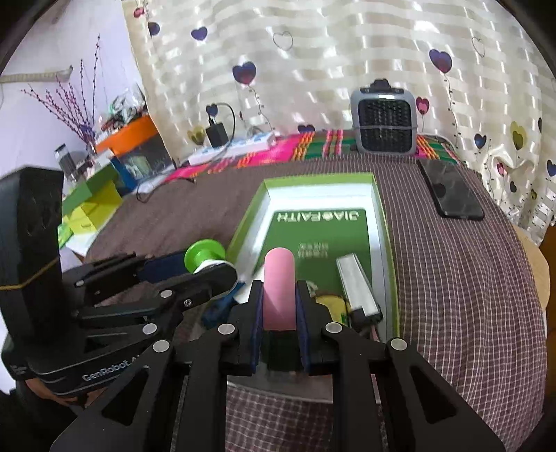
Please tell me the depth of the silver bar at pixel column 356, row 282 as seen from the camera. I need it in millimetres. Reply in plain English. The distance from the camera to the silver bar at pixel column 356, row 282 is 158 mm.
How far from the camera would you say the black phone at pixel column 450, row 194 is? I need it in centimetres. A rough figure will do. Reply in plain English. Seen from the camera, the black phone at pixel column 450, row 194 lies at a depth of 22 cm.
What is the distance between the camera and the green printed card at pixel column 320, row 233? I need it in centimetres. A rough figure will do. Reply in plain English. In camera coordinates, the green printed card at pixel column 320, row 233 has a depth of 24 cm.
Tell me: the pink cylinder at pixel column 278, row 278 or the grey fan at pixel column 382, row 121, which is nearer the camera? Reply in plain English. Of the pink cylinder at pixel column 278, row 278 and the grey fan at pixel column 382, row 121, the camera is closer to the pink cylinder.
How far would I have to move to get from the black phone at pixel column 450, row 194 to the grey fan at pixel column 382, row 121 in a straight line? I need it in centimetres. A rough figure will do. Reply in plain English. The distance separating the black phone at pixel column 450, row 194 and the grey fan at pixel column 382, row 121 is roughly 17 cm.
